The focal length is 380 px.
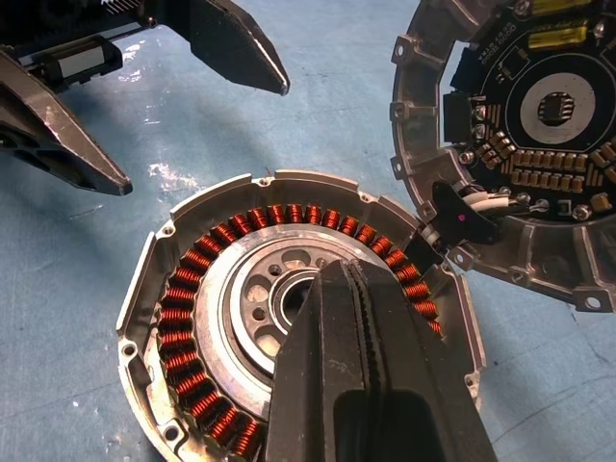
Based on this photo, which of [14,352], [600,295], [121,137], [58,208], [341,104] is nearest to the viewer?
[600,295]

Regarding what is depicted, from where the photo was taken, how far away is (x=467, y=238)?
0.108 m

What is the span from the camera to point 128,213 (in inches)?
5.88

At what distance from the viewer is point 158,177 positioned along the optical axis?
0.533 ft

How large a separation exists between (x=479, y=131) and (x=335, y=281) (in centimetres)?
6.0

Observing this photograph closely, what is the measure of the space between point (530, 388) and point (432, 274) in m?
0.056

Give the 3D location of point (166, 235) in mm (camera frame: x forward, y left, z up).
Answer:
(107, 39, 0)

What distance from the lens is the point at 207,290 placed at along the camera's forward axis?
0.347 ft

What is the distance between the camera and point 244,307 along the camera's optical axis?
10.4cm

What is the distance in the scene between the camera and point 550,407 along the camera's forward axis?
12.7 centimetres

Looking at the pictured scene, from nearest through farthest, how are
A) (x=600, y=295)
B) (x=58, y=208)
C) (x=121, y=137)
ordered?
1. (x=600, y=295)
2. (x=58, y=208)
3. (x=121, y=137)

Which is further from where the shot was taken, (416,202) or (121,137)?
(121,137)

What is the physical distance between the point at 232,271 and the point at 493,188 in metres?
0.076

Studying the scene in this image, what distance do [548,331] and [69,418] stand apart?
0.165 meters

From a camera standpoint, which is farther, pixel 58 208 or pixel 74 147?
pixel 58 208

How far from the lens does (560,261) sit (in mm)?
91

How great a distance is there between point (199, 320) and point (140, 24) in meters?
0.132

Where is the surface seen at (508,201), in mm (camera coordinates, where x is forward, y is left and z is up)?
(100, -54, 9)

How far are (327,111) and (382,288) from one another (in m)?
0.150

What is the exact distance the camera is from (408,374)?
6.1 centimetres

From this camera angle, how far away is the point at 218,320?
0.101 m

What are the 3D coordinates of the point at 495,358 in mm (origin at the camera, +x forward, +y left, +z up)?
(135, -69, -45)

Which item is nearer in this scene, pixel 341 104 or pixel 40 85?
pixel 40 85
